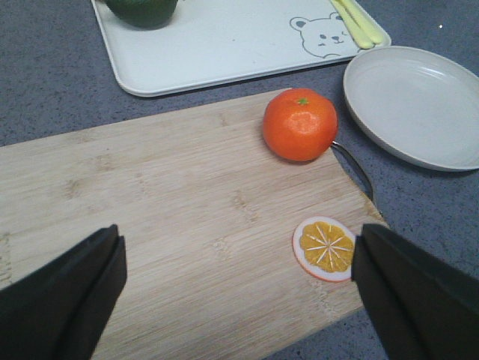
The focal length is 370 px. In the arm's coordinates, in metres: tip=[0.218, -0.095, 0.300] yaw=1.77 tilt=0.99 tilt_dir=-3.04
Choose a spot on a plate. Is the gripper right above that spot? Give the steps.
Plate: at (413, 99)
Where the gripper would land: (191, 356)
Error right in the image ≈ 0.253 m
Error up in the image ≈ 0.301 m
Image right, in the arm's axes = (cos(yaw), sin(yaw)) = (cos(1.77), sin(1.77)) = (-0.198, 0.980)
Image up, in the arm's axes = (-sin(yaw), cos(yaw)) = (-0.980, -0.198)
Move = error right * image right + error up * image up = 0.253 * (-0.198, 0.980) + 0.301 * (-0.980, -0.198) = (-0.345, 0.188) m
New position = tip + move = (0.218, -0.095) + (-0.345, 0.188) = (-0.127, 0.093) m
Distance to move = sqrt((-0.345)^2 + 0.188^2) = 0.393 m
Lined up (within 0.02 m)? 0.393 >= 0.02, so no
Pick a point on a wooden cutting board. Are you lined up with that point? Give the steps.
Wooden cutting board: at (206, 208)
Where the gripper would land: (191, 356)
Error right in the image ≈ 0.003 m
Error up in the image ≈ 0.115 m
Image right, in the arm's axes = (cos(yaw), sin(yaw)) = (cos(1.77), sin(1.77)) = (-0.198, 0.980)
Image up, in the arm's axes = (-sin(yaw), cos(yaw)) = (-0.980, -0.198)
Move = error right * image right + error up * image up = 0.003 * (-0.198, 0.980) + 0.115 * (-0.980, -0.198) = (-0.113, -0.020) m
New position = tip + move = (0.218, -0.095) + (-0.113, -0.020) = (0.105, -0.115) m
Distance to move = sqrt((-0.113)^2 + (-0.020)^2) = 0.115 m
Lined up (within 0.02 m)? 0.115 >= 0.02, so no
